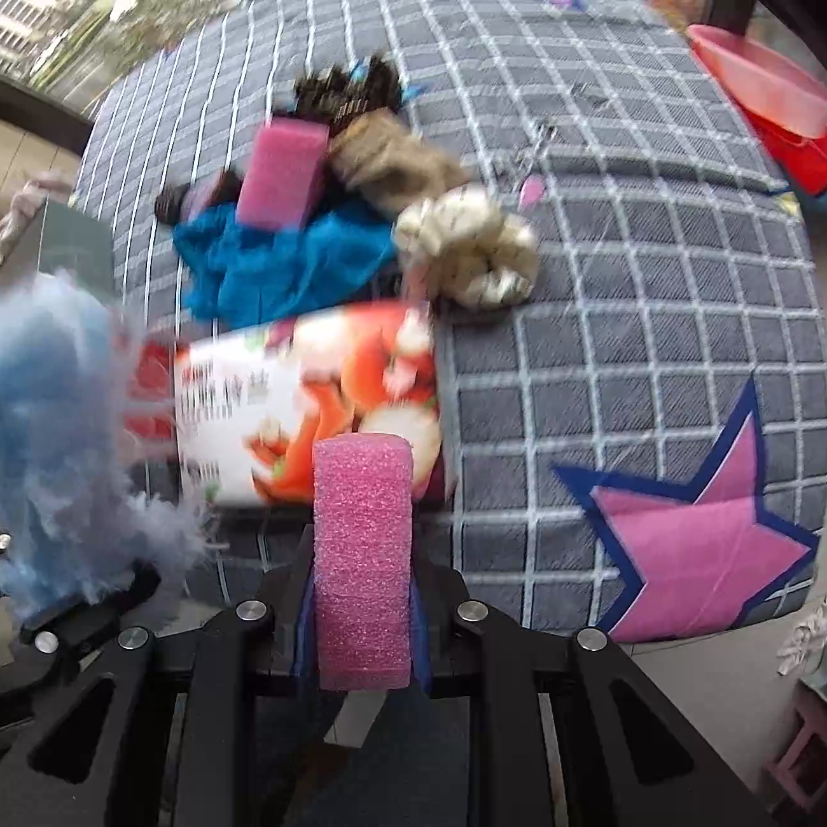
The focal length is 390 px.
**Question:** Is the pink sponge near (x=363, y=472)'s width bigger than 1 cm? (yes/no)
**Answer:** Yes

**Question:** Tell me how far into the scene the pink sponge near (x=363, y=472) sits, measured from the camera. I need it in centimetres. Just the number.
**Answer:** 9.1

